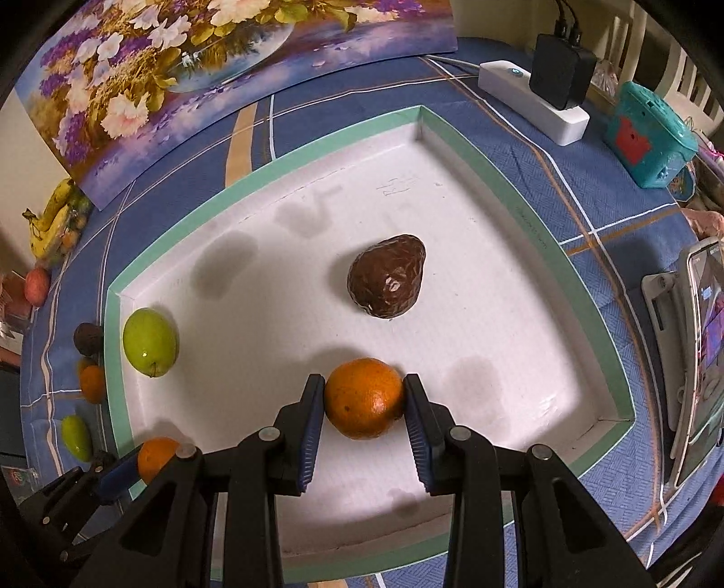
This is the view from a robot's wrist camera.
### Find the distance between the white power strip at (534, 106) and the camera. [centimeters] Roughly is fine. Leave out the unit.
15

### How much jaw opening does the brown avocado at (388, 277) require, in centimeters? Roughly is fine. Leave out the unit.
3

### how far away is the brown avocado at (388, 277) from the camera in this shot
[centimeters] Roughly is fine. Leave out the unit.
11

